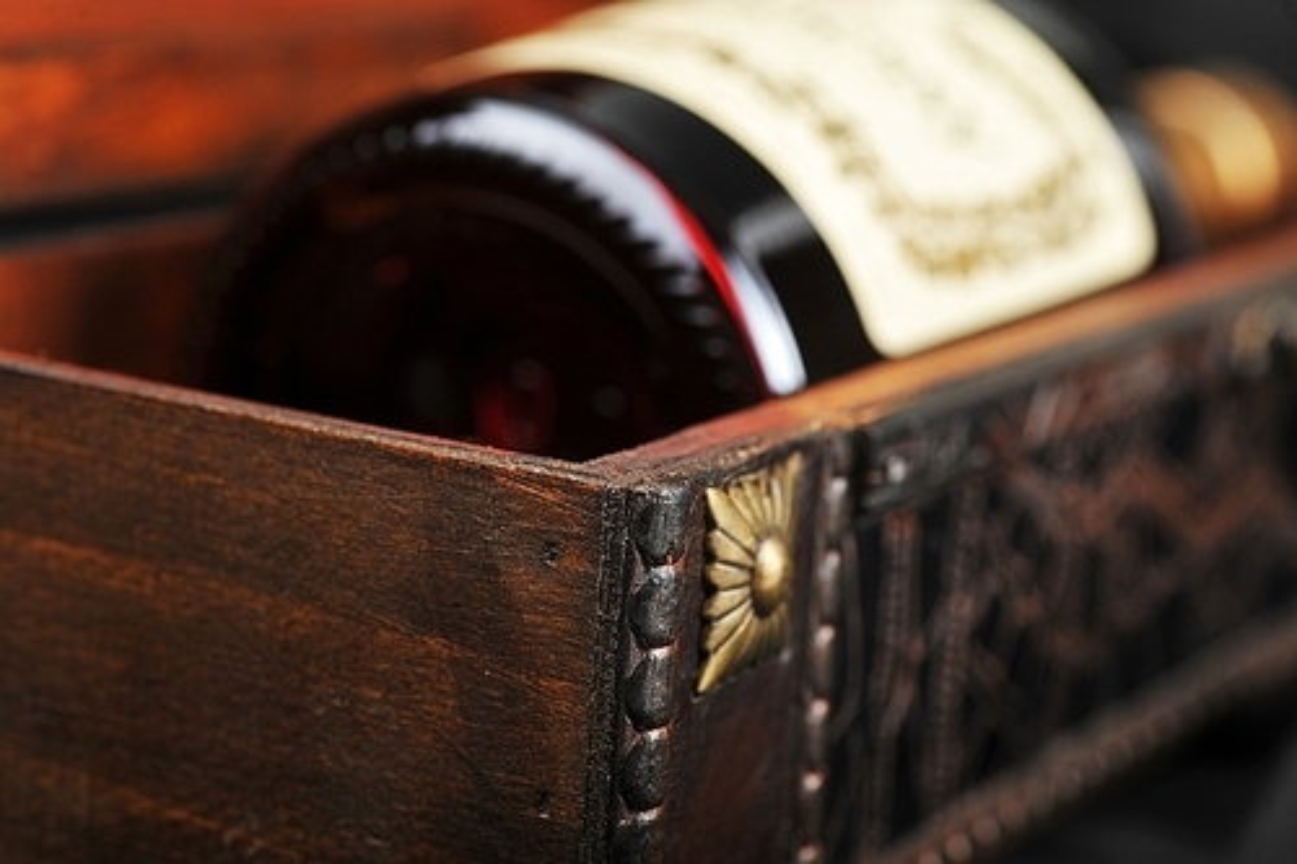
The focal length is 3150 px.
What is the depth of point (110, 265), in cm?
42.7
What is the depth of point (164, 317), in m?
0.438
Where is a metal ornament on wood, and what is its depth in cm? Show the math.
Pixel: (748, 569)
Opposite edges: (712, 688), (769, 468)
Size in pixels = √((769 − 712)² + (688 − 468)²) = 227 px
True size ≈ 2.4 cm
Distance from the camera = focal length × true size ÷ size in pixels = 3150 × 2.4 ÷ 227 = 33.3 cm
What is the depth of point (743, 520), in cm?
32.8
